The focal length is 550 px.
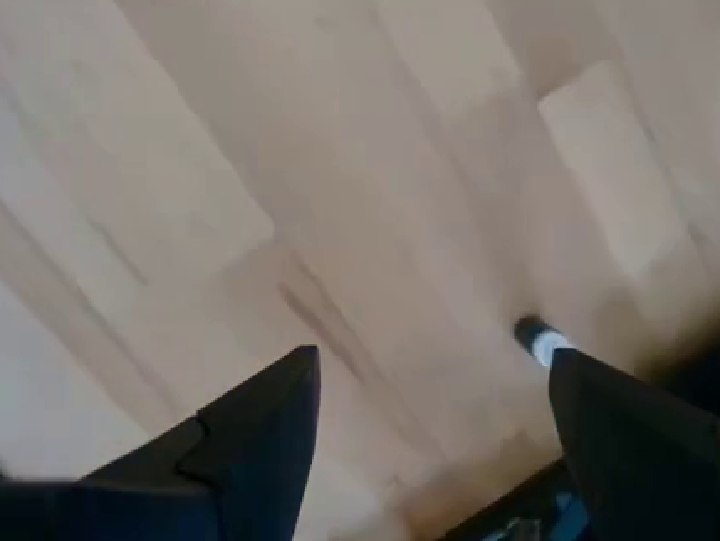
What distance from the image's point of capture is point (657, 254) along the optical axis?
0.971 feet

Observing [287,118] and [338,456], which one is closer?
[287,118]

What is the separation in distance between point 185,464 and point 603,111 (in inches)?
10.82

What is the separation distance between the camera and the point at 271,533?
0.076 meters

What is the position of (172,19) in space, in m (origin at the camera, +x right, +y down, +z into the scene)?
(-0.081, -0.108, 0.241)

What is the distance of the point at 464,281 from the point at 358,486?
13.3 centimetres

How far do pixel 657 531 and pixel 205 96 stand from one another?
239 millimetres

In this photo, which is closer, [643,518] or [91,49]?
[643,518]

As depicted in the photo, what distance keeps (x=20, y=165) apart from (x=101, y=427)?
0.133 m

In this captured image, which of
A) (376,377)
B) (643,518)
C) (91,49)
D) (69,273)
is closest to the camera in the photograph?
(643,518)

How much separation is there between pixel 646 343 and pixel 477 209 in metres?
0.135

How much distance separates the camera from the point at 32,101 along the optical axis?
244 mm

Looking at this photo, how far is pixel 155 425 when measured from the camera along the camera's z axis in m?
0.288

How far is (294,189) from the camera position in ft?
0.869

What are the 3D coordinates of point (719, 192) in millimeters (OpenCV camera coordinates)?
(200, -43, 291)

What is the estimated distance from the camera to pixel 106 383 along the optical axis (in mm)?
279

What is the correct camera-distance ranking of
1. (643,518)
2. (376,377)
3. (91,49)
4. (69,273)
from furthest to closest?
1. (376,377)
2. (69,273)
3. (91,49)
4. (643,518)

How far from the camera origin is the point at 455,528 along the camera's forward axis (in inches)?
12.81

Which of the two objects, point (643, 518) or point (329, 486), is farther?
point (329, 486)

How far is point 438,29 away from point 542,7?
0.171ft

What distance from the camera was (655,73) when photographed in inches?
10.65

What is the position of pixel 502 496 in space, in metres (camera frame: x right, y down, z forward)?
(0.087, 0.137, 0.324)

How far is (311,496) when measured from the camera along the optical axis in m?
0.309
